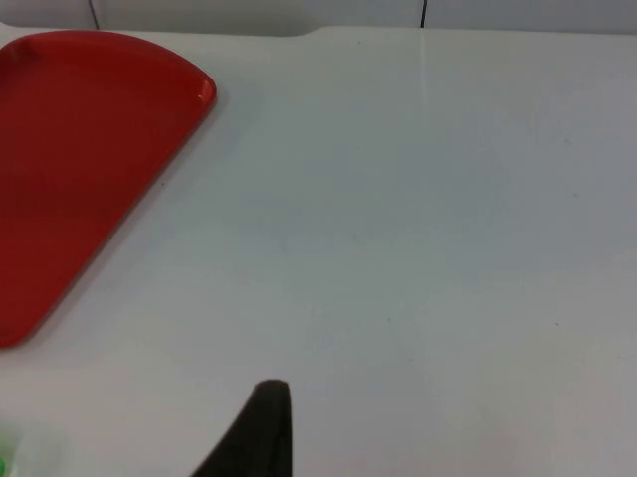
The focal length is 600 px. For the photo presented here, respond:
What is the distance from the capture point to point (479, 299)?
0.469 m

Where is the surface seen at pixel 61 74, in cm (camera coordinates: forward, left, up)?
(65.9, 27.5, 19.6)

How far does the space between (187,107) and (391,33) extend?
262 millimetres

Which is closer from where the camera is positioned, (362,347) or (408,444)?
(408,444)

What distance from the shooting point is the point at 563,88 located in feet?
2.106

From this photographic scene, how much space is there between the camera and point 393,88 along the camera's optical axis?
64.3cm

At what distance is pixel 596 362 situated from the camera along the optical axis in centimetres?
43.3

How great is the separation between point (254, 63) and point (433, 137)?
0.735 feet

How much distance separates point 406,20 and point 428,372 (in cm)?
46.4

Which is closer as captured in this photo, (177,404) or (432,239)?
(177,404)

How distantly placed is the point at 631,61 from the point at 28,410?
0.680 meters

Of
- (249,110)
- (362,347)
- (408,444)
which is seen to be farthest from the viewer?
(249,110)

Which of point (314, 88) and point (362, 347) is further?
point (314, 88)

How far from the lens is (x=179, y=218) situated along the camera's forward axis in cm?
52.6

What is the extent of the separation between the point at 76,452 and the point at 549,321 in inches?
13.51

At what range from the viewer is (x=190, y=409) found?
412mm

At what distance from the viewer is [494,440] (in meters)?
0.396

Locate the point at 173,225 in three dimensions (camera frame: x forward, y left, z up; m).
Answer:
(0.521, 0.123, 0.026)

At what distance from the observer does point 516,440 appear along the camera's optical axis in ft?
1.299

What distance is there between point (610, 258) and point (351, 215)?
212 mm

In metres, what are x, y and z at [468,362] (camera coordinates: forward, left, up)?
(0.433, -0.107, -0.076)

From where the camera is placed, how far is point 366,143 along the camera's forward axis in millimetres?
587

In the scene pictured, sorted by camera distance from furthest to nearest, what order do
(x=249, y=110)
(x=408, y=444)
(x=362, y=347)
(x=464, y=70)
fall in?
1. (x=464, y=70)
2. (x=249, y=110)
3. (x=362, y=347)
4. (x=408, y=444)
